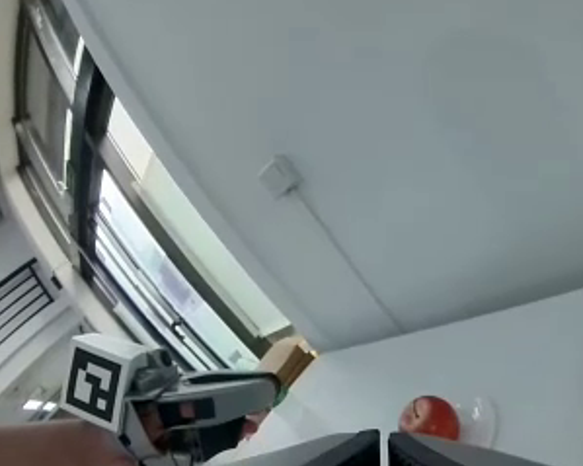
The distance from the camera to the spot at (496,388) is 0.308 m.
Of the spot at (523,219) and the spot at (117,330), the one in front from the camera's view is the spot at (523,219).
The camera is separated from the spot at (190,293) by 1.933 m.
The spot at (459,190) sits 0.520 m from the camera.
